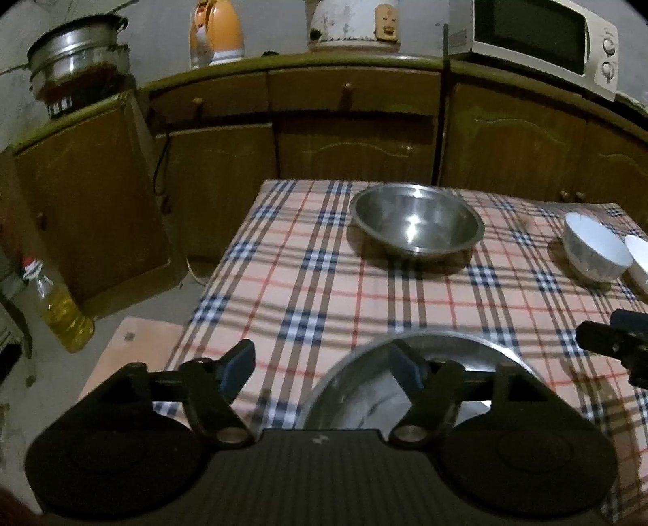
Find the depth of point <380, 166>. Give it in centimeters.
67.7 cm.
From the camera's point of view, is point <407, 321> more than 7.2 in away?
Yes.
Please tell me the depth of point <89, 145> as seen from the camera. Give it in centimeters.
59.2 cm.
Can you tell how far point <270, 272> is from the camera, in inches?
13.6 in.
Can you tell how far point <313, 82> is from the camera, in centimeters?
55.0 cm.
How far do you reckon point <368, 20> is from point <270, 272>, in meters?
0.699 m.
